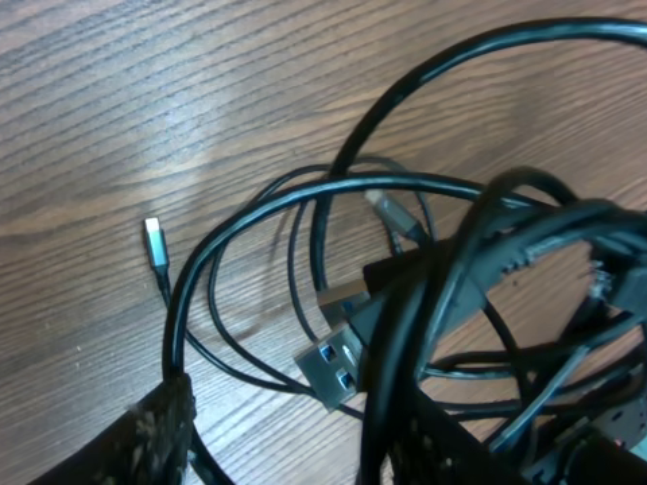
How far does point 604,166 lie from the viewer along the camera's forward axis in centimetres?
42.3

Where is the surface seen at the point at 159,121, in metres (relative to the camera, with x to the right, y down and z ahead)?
(-0.097, -0.071, 0.253)

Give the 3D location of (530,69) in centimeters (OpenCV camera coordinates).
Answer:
(16.8, -14.1, 36.5)

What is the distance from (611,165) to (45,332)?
1.601ft

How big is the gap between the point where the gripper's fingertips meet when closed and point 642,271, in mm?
97

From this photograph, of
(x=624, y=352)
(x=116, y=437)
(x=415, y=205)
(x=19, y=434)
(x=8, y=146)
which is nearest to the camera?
(x=116, y=437)

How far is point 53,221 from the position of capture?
0.782 feet

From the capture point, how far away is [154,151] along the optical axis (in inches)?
10.03

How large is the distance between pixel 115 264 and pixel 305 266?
0.125m

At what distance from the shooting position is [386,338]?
0.287 ft

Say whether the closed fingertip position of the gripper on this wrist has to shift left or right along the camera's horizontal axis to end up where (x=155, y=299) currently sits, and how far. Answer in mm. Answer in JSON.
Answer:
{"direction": "left", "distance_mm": 99}

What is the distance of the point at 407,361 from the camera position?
0.086 meters

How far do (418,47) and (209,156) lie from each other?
0.171m

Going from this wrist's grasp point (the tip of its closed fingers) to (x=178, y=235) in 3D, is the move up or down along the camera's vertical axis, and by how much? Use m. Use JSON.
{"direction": "up", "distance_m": 0.039}

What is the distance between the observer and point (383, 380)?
8.5cm

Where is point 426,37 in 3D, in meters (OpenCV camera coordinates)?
(0.074, -0.148, 0.319)

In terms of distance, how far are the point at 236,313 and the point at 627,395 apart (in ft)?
1.393

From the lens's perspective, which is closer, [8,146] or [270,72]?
[8,146]

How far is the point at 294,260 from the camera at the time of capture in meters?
0.306

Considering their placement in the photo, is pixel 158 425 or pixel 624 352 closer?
pixel 158 425

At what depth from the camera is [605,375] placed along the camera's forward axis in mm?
479

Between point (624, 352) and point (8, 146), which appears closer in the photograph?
point (8, 146)

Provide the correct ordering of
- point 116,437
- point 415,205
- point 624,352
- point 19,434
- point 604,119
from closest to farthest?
point 116,437, point 19,434, point 415,205, point 604,119, point 624,352

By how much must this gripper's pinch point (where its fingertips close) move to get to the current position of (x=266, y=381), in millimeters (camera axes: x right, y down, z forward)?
(-35, 67, 218)

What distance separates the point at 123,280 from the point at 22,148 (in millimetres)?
91

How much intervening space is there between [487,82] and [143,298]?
0.984 feet

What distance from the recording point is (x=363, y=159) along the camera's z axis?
31.5 centimetres
